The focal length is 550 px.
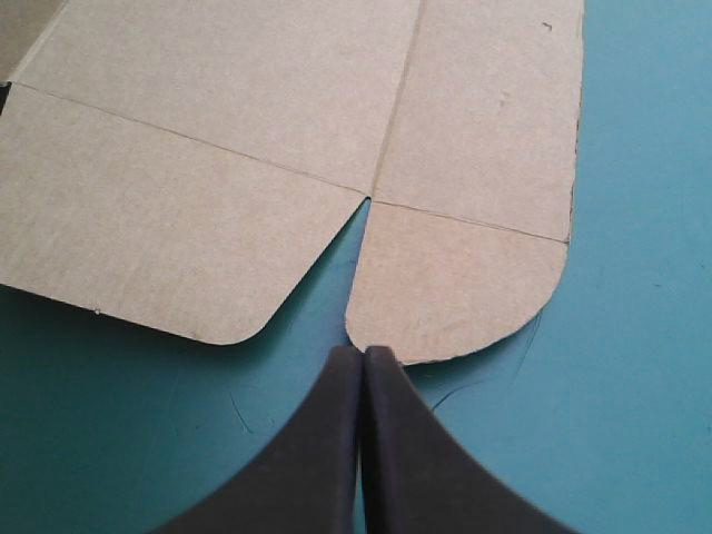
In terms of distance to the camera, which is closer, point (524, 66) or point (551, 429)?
point (551, 429)

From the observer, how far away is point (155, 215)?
26.5cm

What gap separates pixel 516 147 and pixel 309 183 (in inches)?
4.29

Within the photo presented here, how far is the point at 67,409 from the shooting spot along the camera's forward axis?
22.5cm

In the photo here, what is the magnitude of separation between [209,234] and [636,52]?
268 mm

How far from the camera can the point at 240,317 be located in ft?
0.796

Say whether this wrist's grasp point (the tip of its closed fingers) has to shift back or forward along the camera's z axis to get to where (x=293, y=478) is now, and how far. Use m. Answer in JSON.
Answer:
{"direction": "back", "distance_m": 0.052}

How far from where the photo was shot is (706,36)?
33.7 centimetres

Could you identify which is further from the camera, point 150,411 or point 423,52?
point 423,52

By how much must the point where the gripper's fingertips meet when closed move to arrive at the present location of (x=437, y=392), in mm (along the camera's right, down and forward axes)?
(34, 31, 110)

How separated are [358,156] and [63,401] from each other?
170 mm

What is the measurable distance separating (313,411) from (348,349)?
2.6cm

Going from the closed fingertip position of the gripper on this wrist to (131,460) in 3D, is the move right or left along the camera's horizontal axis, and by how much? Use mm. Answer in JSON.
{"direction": "left", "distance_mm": 89}

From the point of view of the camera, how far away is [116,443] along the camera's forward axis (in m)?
0.220

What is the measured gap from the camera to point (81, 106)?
293 millimetres

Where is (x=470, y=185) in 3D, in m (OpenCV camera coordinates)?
(0.057, -0.028, 0.271)

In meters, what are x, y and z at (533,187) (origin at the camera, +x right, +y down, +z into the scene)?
(0.089, -0.027, 0.274)

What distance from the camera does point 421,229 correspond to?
25.9 centimetres

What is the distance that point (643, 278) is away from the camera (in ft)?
0.851

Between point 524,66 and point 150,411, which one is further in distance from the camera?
point 524,66

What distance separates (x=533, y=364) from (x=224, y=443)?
0.438 feet

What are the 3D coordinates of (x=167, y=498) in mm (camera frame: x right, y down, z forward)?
(-71, 98, 211)

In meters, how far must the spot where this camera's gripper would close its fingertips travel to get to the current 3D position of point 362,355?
0.013

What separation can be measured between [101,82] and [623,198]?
11.07 inches

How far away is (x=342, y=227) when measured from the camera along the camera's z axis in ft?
0.864
